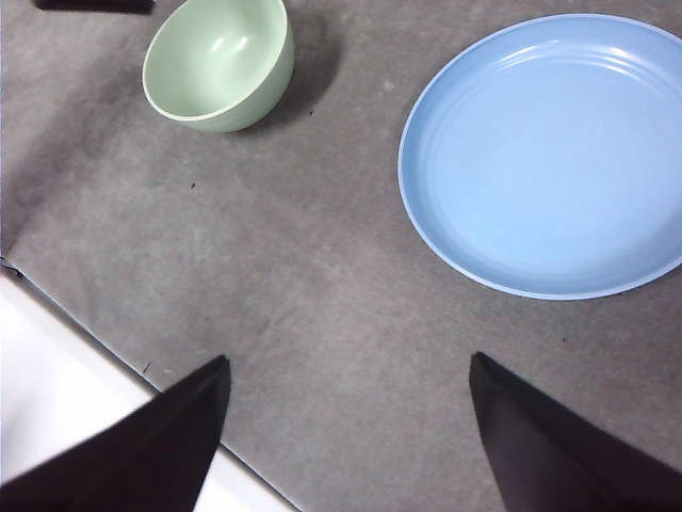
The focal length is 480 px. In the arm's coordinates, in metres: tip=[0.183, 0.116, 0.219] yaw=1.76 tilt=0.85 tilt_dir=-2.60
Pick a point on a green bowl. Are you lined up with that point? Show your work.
Green bowl: pixel (218, 61)
Spot straight below the gripper: (466, 425)
Offset right in the image ≈ -0.196 m
Offset up in the image ≈ 0.323 m
Image right, in the arm's axes = (cos(yaw), sin(yaw)) = (cos(1.76), sin(1.76)) = (-0.188, 0.982)
Image up, in the arm's axes = (-sin(yaw), cos(yaw)) = (-0.982, -0.188)
Move = offset right × image right + offset up × image up = -0.196 × (-0.188, 0.982) + 0.323 × (-0.982, -0.188) = (-0.280, -0.253) m
Goal = tip + move = (0.183, 0.116) + (-0.280, -0.253) = (-0.097, -0.137) m
Length of the move = √((-0.280)² + (-0.253)²) = 0.377 m
Lined up (within 0.02 m)? 0.377 ≥ 0.02, so no
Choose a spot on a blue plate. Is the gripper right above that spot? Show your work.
Blue plate: pixel (540, 157)
Spot straight below the gripper: (466, 425)
Offset right in the image ≈ 0.066 m
Offset up in the image ≈ 0.169 m
Image right, in the arm's axes = (cos(yaw), sin(yaw)) = (cos(1.76), sin(1.76)) = (-0.188, 0.982)
Image up, in the arm's axes = (-sin(yaw), cos(yaw)) = (-0.982, -0.188)
Move = offset right × image right + offset up × image up = 0.066 × (-0.188, 0.982) + 0.169 × (-0.982, -0.188) = (-0.178, 0.033) m
Goal = tip + move = (0.183, 0.116) + (-0.178, 0.033) = (0.005, 0.149) m
Length of the move = √((-0.178)² + 0.033²) = 0.181 m
Lined up (within 0.02 m)? 0.181 ≥ 0.02, so no
